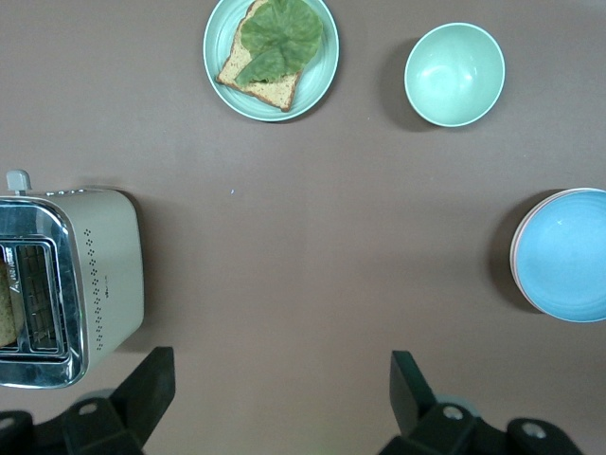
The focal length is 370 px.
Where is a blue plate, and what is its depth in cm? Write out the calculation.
Location: (559, 246)
Edges: (558, 193), (558, 318)
Span in pixels = 318 - 193 = 125 px
True span ≈ 19.5 cm
Depth = focal length * true span / span in pixels = 370 * 19.5 / 125 = 57.7 cm
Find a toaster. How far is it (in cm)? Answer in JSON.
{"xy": [70, 245], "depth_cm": 44.0}
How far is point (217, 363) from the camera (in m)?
0.65
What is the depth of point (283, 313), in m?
0.62
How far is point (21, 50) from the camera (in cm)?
56.7
